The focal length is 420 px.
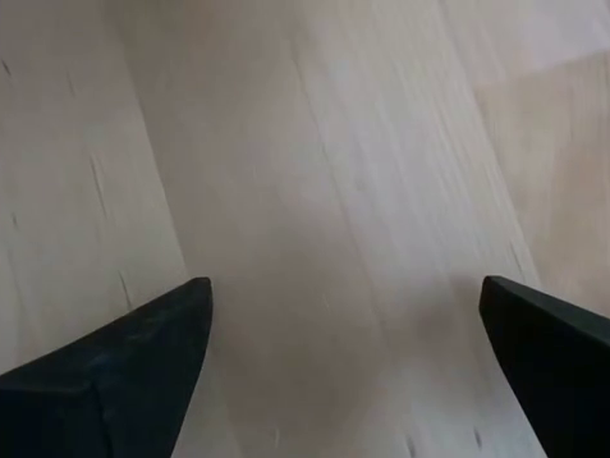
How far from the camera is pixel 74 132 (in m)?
0.12

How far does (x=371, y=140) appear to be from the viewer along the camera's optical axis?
0.12 m

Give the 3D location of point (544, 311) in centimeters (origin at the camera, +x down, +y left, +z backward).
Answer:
(1.7, -4.8, -8.4)

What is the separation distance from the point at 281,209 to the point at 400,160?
0.121 ft

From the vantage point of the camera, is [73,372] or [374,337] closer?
[73,372]

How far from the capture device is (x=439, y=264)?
0.12 m

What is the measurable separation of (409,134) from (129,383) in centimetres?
9.5

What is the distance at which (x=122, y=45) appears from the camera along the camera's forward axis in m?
0.12

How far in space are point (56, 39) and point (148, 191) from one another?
0.178 feet

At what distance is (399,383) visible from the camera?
0.11 metres

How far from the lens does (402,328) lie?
0.12m

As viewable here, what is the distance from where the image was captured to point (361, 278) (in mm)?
117

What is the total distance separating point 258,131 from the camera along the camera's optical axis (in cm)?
12.1

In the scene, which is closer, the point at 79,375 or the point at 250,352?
the point at 79,375

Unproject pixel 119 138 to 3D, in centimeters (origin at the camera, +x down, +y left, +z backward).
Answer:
(-2.6, 5.3, -12.1)

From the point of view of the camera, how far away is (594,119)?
121 mm

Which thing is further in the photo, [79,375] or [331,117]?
[331,117]

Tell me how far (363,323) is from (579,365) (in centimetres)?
5.3

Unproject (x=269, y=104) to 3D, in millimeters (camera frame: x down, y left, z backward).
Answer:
(-36, 10, -122)

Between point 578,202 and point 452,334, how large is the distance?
5.3 centimetres
